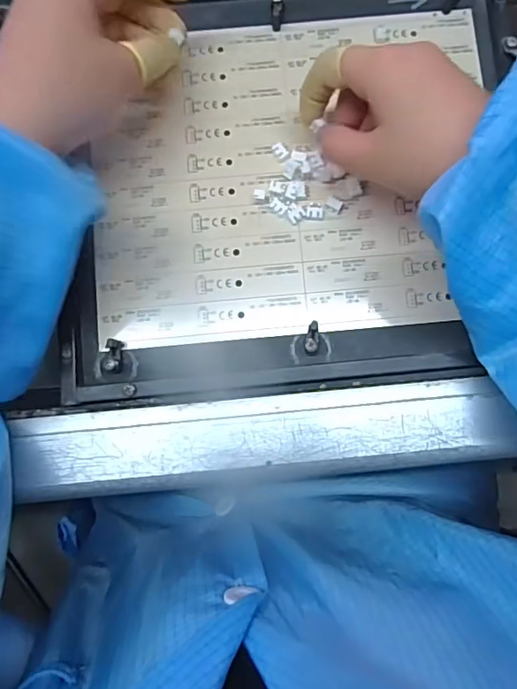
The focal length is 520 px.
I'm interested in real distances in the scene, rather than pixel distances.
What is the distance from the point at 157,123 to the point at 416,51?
0.174 metres

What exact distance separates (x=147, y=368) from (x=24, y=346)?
0.075 metres

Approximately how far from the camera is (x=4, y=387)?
290 mm

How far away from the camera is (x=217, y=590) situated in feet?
0.960

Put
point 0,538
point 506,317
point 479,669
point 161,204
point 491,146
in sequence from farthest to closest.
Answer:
point 161,204 > point 0,538 > point 506,317 > point 479,669 > point 491,146

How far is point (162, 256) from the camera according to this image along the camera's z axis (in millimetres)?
336

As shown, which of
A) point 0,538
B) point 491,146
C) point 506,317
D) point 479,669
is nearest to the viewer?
point 491,146

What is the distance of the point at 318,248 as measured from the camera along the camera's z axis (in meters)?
0.331

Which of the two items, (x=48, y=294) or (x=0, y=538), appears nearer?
(x=48, y=294)

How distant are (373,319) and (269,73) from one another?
17.9 centimetres

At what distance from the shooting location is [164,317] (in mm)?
334

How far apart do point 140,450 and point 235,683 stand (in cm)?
13.2

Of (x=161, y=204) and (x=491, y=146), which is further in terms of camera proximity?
(x=161, y=204)

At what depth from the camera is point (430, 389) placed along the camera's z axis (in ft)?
1.032

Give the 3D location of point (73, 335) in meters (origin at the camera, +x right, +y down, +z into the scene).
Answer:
(-0.113, -0.006, 0.328)

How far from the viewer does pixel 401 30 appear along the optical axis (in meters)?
0.340

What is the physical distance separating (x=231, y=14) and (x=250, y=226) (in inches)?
5.88

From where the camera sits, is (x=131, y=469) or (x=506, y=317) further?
(x=131, y=469)

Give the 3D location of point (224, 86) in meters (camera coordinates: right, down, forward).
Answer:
(-0.022, -0.173, 0.344)

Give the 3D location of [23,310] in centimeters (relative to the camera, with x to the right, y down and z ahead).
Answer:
(-11.7, -1.8, 26.8)

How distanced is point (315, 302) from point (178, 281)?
8.9 centimetres

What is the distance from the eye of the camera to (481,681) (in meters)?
0.218

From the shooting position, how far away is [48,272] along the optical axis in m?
0.263
